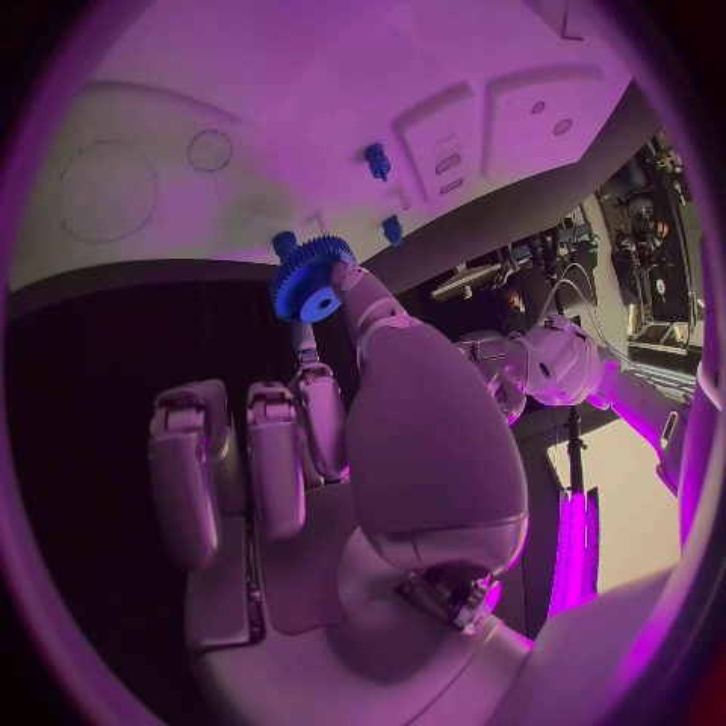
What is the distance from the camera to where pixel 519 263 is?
1.084 m

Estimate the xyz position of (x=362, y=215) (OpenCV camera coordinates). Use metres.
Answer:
(0.005, -0.119, 0.186)

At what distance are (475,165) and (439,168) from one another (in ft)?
0.144

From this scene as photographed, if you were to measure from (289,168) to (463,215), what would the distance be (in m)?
0.259

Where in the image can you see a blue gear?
[310,282]

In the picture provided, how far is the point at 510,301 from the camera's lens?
61.47 inches

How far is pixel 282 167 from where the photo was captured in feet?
0.325

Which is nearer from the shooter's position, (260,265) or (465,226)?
(260,265)

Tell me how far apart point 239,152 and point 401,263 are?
1.174 feet

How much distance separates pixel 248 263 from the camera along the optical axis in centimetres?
18.5

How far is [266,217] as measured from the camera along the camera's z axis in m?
0.135

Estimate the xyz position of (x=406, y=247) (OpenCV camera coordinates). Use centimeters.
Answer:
(8.0, -15.3, 31.1)

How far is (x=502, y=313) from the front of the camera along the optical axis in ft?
5.603

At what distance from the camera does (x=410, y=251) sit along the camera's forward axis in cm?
34.1

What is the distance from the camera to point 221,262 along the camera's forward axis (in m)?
0.157

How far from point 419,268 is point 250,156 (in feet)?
1.469

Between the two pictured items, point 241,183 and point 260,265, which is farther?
point 260,265

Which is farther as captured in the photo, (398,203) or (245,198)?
(398,203)
